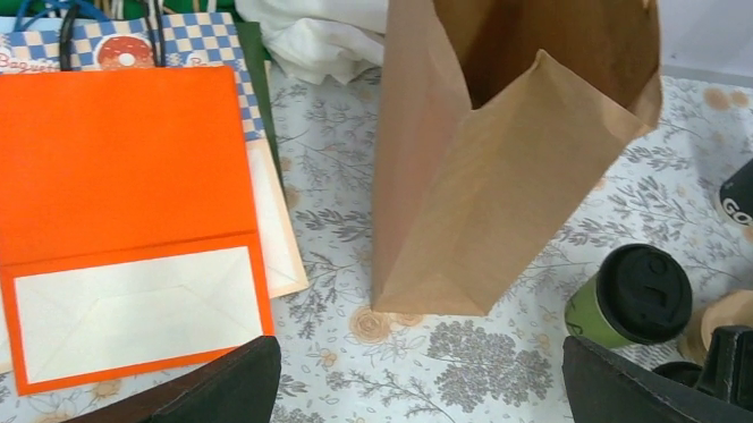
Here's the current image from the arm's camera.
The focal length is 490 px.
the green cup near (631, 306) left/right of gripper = right
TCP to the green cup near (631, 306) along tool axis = 15.6 centimeters
